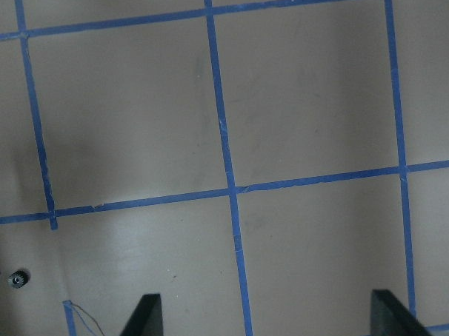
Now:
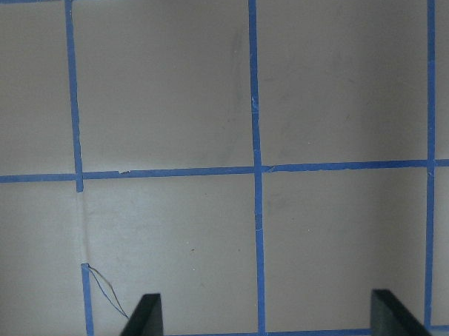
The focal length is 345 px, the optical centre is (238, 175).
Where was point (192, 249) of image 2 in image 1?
[173, 276]
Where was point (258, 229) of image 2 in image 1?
[238, 250]
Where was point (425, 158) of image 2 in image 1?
[397, 164]
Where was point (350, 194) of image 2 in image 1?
[325, 207]
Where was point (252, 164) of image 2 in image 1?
[226, 186]
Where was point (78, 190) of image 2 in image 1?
[52, 228]
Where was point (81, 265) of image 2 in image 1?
[63, 302]
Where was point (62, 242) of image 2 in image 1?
[42, 282]
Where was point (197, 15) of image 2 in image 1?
[156, 42]
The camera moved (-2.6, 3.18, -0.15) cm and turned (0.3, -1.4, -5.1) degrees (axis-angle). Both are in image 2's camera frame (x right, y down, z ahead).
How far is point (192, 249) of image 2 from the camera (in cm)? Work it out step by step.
Same point in image 1: (173, 276)
Lens distortion: small
With the camera's turn undone = (173, 276) rotated by (-0.3, 1.4, 5.1) degrees = (173, 272)
Parallax in y = 272 - 249 = 23 px
Pixels from centre = 272 - 175 = 97 px
Depth = (focal length * move down - pixels from centre * move ahead) / parallax = (345 * 3.18 - 97 * (-0.15)) / 23 = (1097.1 - (-14.55)) / 23 = 1111.65 / 23 = 48.3 cm
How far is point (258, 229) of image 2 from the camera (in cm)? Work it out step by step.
Same point in image 1: (238, 250)
Lens distortion: small
With the camera's turn undone = (238, 250) rotated by (-0.3, 1.4, 5.1) degrees = (240, 252)
Parallax in y = 252 - 229 = 23 px
Pixels from centre = 252 - 175 = 77 px
Depth = (focal length * move down - pixels from centre * move ahead) / parallax = (345 * 3.18 - 77 * (-0.15)) / 23 = (1097.1 - (-11.55)) / 23 = 1108.65 / 23 = 48.2 cm
